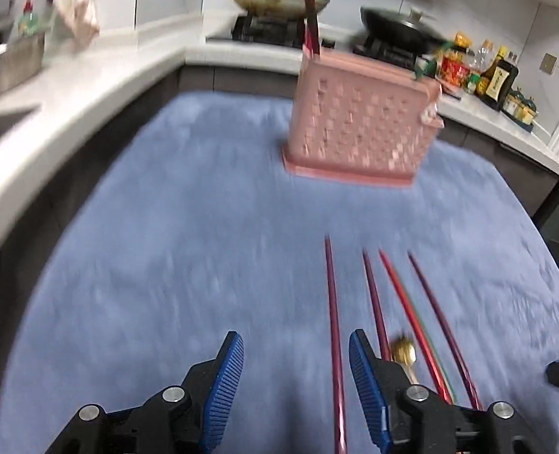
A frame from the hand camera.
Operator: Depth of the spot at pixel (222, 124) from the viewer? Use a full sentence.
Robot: The range from the camera to the spot at pixel (222, 124) is 43.1 centimeters.
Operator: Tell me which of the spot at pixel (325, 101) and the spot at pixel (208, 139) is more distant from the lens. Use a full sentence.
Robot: Of the spot at pixel (325, 101) and the spot at pixel (208, 139), the camera is farther from the spot at pixel (208, 139).
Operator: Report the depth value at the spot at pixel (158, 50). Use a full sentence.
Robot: The camera's distance to the spot at pixel (158, 50) comes out to 57.5 centimeters.
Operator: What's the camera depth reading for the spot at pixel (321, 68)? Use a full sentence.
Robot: Measured from the camera, the spot at pixel (321, 68) is 27.0 centimeters away.
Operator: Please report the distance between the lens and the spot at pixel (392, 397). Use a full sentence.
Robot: The estimated depth of the spot at pixel (392, 397) from the camera is 7.0 centimeters.
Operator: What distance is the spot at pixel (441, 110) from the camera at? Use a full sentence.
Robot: The spot at pixel (441, 110) has a depth from the camera of 67.5 centimeters.
